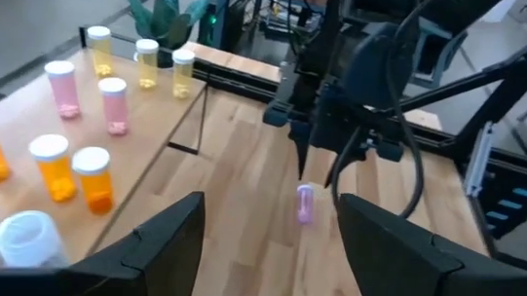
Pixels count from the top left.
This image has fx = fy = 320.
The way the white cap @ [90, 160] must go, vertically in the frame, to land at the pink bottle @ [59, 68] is up.
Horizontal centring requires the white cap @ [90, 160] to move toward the right.
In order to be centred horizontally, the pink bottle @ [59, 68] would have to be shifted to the right.
